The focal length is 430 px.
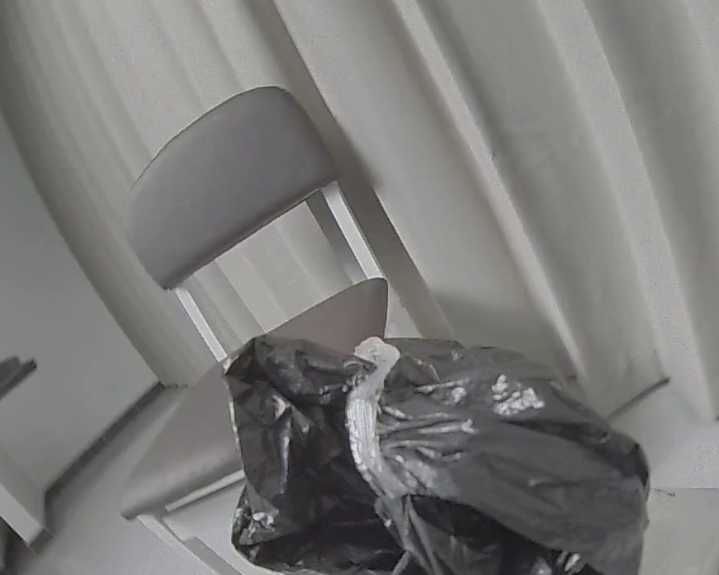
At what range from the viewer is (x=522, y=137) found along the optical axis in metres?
0.534

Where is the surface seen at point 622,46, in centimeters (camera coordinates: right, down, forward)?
(27.2, -27.1, 37.0)

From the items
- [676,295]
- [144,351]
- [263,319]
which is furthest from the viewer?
[144,351]

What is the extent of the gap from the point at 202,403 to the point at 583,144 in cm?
65.2

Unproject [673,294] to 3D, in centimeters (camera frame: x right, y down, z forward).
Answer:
(42.6, 0.8, 48.3)

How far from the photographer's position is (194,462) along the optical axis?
448mm

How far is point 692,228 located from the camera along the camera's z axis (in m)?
0.423

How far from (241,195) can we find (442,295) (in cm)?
38.6

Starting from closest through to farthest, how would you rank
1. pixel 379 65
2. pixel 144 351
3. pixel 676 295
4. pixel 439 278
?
pixel 676 295
pixel 379 65
pixel 439 278
pixel 144 351

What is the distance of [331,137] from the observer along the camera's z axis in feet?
2.313

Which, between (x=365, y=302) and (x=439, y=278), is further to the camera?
(x=439, y=278)

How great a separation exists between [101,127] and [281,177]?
3.669 ft

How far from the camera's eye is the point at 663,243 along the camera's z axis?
452 mm

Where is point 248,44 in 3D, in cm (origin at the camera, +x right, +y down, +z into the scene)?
(-22.2, -44.5, 74.8)

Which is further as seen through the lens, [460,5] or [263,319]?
[263,319]

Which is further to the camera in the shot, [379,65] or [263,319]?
[263,319]

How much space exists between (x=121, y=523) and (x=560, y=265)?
1830 millimetres

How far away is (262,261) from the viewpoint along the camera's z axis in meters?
1.159

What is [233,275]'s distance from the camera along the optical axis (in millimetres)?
1303

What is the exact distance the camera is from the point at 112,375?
2.759 metres

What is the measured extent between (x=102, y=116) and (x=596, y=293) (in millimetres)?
1543

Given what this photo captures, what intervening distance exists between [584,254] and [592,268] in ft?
0.093

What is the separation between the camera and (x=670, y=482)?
49.9 centimetres
